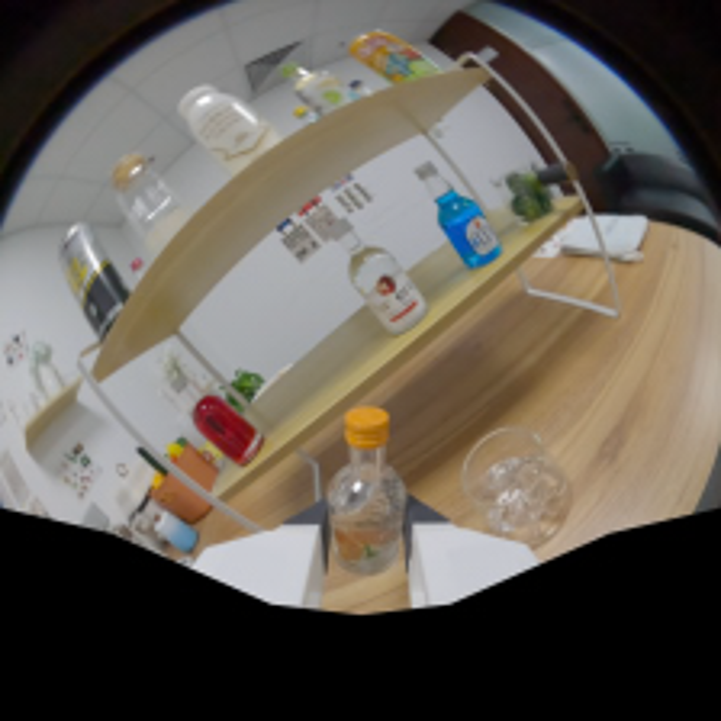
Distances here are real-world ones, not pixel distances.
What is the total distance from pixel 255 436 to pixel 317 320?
6.076ft

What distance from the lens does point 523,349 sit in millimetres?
337

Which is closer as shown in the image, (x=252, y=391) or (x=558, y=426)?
(x=558, y=426)

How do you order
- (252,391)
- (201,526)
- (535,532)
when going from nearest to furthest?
1. (535,532)
2. (201,526)
3. (252,391)

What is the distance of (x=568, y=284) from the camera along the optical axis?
0.351 m

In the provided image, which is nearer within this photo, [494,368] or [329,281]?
[494,368]

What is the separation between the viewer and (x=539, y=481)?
0.137 metres

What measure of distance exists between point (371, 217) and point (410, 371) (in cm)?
170.8

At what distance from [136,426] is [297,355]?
1.339 m

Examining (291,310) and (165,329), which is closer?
(165,329)

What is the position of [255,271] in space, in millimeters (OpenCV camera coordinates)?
(-749, -648, 1844)

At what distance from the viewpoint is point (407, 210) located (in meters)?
1.855

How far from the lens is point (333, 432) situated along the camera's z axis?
515mm

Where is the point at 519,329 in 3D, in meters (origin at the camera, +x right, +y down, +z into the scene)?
(0.236, -0.048, 0.369)

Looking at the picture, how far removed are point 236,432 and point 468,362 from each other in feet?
1.088

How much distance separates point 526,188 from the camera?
0.609ft

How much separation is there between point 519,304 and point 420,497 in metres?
0.346

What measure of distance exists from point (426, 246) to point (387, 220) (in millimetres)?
353

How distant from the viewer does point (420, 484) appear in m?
0.294

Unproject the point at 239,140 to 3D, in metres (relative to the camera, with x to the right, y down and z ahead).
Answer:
(-0.089, -0.163, 0.140)

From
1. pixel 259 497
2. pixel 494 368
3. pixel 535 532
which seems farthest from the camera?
pixel 259 497

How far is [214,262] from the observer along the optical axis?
9.74 inches

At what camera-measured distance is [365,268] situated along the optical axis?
194 millimetres
